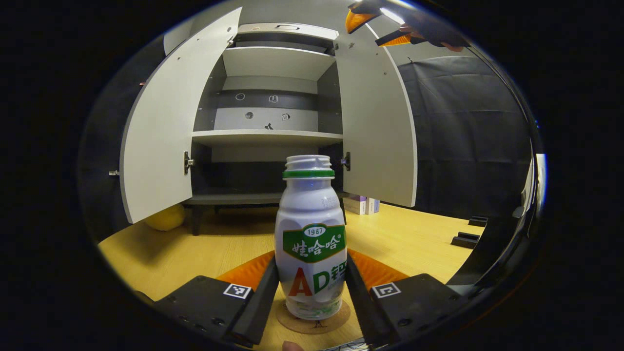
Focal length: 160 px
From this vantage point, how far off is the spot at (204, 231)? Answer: 37.6 centimeters
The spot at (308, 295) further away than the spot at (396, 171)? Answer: No
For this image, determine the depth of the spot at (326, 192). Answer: 10.5 centimeters
